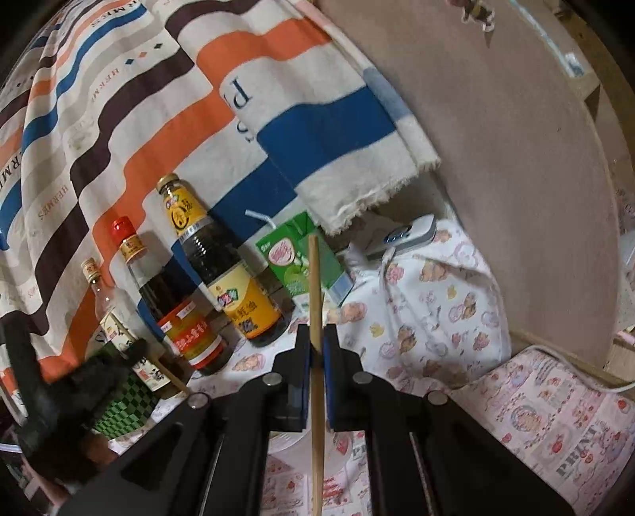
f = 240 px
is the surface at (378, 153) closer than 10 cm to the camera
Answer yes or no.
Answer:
no
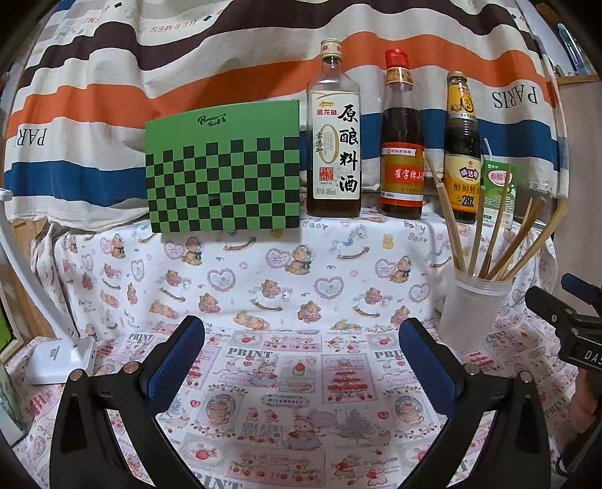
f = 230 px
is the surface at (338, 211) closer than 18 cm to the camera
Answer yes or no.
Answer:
no
